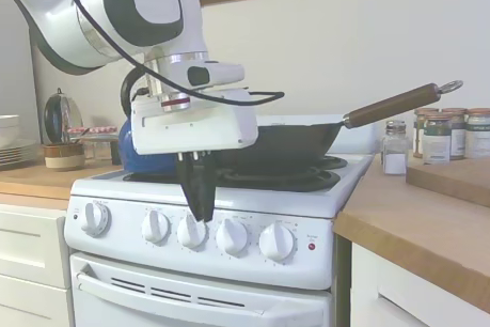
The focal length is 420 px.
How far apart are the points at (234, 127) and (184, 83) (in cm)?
8.3
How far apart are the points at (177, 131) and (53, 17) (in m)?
0.204
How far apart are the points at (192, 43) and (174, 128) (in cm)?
11.4
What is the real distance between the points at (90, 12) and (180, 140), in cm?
19.7
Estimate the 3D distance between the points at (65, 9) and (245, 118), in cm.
23.9
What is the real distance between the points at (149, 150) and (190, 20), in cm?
18.9
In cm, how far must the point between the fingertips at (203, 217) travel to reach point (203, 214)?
1.7
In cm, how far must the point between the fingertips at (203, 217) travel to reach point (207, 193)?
3.7
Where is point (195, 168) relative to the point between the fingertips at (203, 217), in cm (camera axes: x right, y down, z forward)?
-1.0, -6.9, -2.3
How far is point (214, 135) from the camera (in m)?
0.525
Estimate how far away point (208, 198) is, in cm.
57.7
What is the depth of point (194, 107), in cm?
54.0
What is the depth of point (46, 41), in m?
0.506
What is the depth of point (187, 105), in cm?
54.0
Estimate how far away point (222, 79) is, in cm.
49.6
